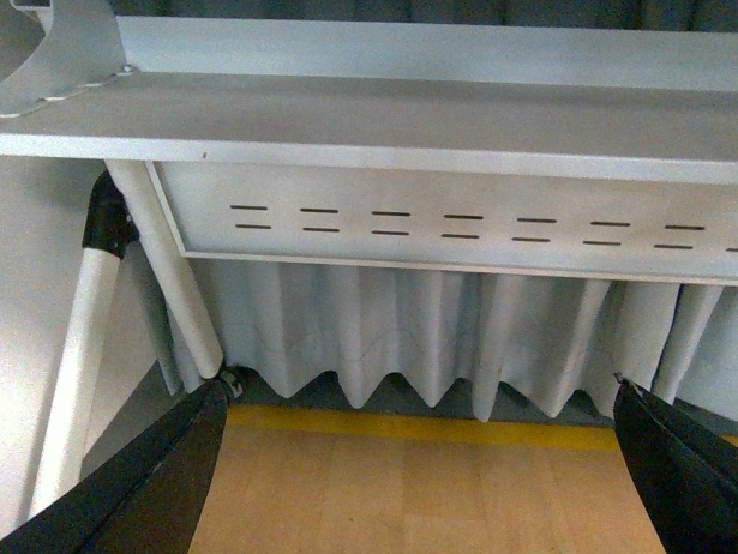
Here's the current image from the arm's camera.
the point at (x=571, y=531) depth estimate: 65.7 centimetres.
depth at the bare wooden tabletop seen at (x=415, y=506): 68.3 centimetres.
